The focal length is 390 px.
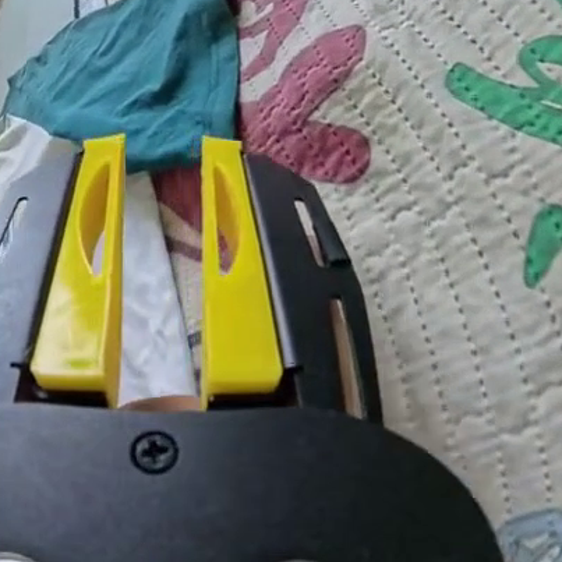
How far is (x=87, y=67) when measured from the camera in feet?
1.11

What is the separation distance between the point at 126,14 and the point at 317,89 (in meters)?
0.27

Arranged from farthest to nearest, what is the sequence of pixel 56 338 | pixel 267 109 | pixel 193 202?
pixel 193 202
pixel 267 109
pixel 56 338

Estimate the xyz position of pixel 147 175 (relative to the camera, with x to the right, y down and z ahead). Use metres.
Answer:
(-0.101, -0.079, 0.281)

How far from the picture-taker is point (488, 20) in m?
0.15

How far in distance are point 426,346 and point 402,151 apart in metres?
0.09

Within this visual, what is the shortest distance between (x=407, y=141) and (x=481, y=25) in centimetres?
6.4

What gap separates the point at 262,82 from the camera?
22.3 centimetres

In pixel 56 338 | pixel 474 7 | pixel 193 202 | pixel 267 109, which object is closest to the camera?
pixel 56 338

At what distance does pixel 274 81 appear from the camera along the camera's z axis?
0.22 metres

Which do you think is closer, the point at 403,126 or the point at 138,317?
the point at 403,126

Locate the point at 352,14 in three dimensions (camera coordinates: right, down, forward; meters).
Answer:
(0.048, -0.140, 0.187)

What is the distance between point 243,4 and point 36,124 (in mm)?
303

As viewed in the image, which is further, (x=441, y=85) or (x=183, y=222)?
(x=183, y=222)

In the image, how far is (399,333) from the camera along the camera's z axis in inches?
6.83

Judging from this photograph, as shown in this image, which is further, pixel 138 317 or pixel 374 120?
pixel 138 317

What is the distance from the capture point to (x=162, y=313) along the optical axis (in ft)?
0.82

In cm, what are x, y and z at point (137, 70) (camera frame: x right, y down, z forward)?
(-11.9, -17.9, 28.8)

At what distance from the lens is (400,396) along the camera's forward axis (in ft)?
0.56

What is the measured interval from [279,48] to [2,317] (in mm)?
221

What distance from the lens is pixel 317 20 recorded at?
20.0 centimetres

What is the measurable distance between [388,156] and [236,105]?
112 millimetres

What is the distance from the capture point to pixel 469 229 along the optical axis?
15.7 centimetres
